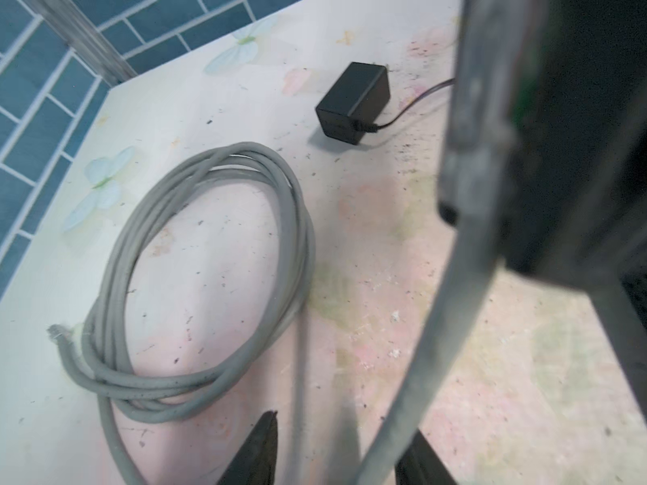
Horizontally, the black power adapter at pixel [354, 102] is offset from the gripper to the right.
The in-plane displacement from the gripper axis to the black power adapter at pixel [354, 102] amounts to 1.8 cm to the right and 9.7 cm up.
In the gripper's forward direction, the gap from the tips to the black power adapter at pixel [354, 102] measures 16.0 cm.
